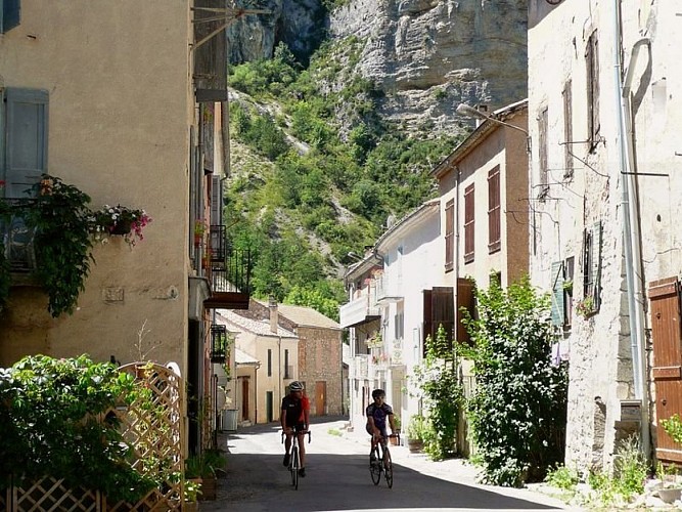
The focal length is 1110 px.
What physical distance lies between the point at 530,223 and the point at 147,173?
9940 millimetres

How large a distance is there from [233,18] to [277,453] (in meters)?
18.4

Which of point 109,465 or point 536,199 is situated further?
point 536,199

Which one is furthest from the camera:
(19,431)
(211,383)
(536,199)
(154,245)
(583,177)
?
(211,383)

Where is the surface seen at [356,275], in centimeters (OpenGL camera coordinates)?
(77, -99, -5519)

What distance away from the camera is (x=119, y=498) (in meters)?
11.8

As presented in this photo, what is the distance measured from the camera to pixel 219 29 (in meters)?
15.9

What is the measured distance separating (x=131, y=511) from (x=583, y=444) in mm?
7350

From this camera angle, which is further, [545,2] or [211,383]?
[211,383]

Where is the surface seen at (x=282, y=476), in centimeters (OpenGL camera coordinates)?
(-108, -409, -2053)

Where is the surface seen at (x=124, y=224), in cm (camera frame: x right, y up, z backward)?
(-271, 39, -1384)

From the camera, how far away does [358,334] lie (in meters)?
55.3

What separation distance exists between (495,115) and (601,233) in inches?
354

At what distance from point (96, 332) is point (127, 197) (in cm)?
176

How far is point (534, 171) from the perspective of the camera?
21.3 meters

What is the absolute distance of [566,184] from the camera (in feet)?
60.3

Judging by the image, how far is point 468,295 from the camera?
27094 millimetres

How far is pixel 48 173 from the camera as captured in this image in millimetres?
14086

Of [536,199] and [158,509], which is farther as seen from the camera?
[536,199]

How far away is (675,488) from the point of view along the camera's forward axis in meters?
12.9

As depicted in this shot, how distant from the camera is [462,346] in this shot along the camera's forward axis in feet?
73.8

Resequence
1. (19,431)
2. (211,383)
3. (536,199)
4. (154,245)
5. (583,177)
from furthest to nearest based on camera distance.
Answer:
1. (211,383)
2. (536,199)
3. (583,177)
4. (154,245)
5. (19,431)

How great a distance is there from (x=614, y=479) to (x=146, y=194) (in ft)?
23.5
